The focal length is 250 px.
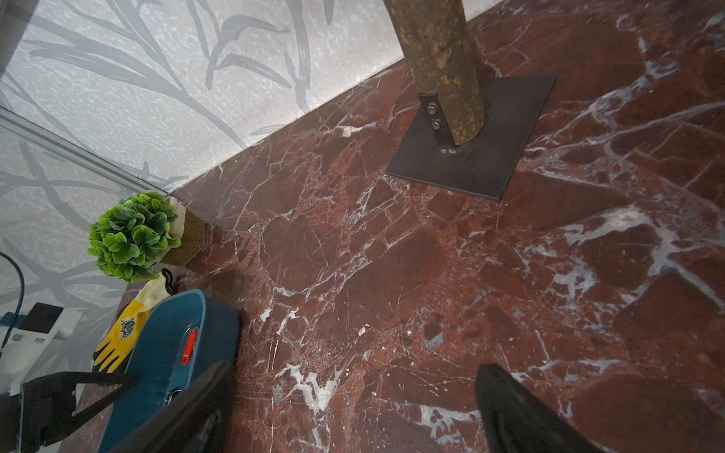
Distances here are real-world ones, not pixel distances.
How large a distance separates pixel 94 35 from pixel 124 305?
53.0 cm

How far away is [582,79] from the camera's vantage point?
255 mm

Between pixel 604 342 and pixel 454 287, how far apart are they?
0.341 ft

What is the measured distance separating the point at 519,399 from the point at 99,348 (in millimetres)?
748

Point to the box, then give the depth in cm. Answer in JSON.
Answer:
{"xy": [157, 353], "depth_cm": 38.9}

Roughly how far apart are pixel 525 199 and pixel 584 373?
0.441 feet

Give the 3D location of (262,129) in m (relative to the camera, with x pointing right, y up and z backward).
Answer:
(-0.216, 0.216, -0.597)

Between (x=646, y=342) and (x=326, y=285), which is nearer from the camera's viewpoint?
(x=646, y=342)

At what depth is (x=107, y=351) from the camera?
1.670 feet

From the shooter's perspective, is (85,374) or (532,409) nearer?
(532,409)

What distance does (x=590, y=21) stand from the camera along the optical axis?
275 mm

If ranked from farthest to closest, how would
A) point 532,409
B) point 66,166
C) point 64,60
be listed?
point 66,166 > point 64,60 > point 532,409

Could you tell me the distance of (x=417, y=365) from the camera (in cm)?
23.1

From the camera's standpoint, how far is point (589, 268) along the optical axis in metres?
0.195

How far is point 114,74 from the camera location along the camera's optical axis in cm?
50.3

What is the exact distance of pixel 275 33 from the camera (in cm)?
43.5

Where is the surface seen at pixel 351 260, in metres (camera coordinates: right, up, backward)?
(-0.003, -0.037, -0.316)

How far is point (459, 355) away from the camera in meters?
0.217
